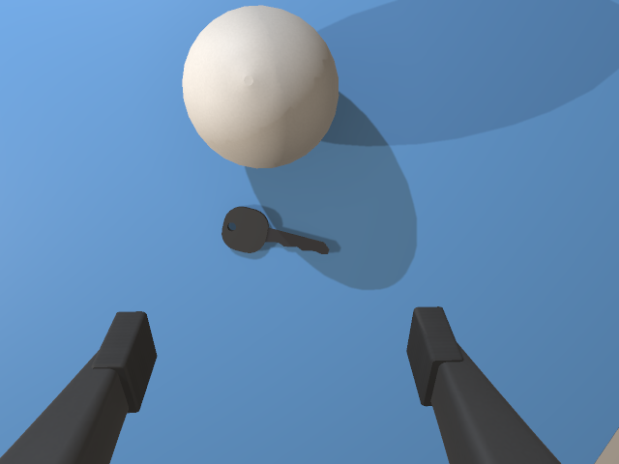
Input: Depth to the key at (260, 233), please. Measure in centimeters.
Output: 20.5 cm
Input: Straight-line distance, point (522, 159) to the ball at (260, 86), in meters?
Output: 0.121 m
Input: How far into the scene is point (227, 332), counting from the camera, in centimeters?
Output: 21.8 cm
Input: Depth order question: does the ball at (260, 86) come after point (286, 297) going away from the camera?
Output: no
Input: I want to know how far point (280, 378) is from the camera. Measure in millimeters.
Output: 221 mm
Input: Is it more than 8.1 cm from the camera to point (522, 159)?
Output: yes
